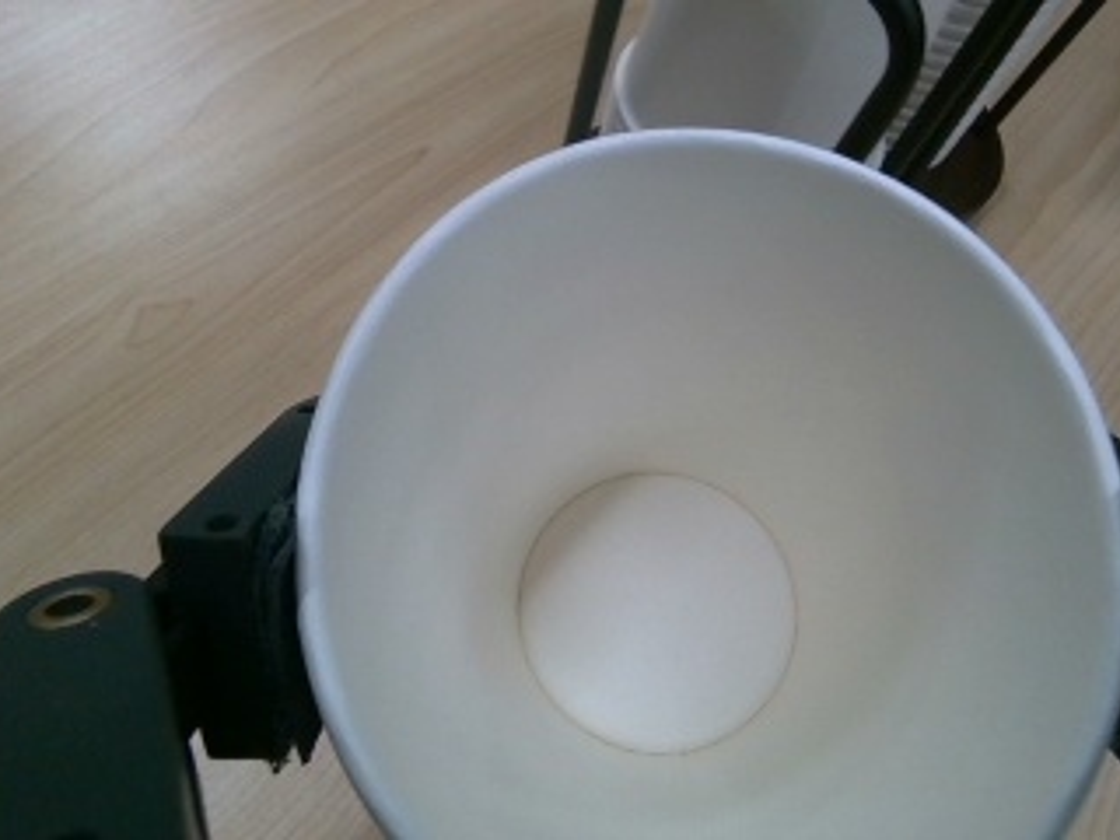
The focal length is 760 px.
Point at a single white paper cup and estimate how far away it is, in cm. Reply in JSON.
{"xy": [708, 526], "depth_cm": 13.6}
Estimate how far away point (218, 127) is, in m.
0.25
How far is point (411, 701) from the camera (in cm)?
7.5
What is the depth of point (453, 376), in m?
0.09
